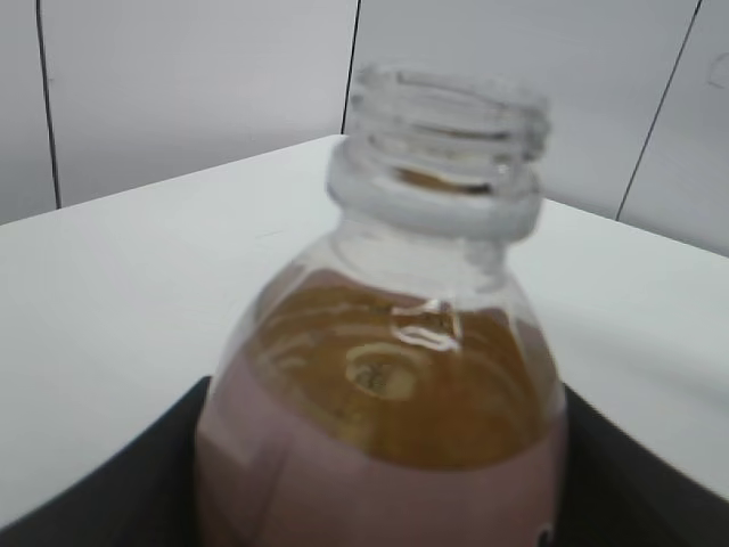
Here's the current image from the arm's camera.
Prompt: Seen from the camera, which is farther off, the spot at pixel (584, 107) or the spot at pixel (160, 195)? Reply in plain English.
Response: Probably the spot at pixel (584, 107).

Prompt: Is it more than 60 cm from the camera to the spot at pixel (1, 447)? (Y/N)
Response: N

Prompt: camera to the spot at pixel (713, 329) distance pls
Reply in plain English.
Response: The depth is 47.0 cm.

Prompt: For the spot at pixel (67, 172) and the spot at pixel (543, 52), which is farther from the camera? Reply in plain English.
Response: The spot at pixel (543, 52) is farther.

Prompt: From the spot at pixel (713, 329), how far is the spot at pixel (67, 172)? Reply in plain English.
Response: About 60.6 cm.

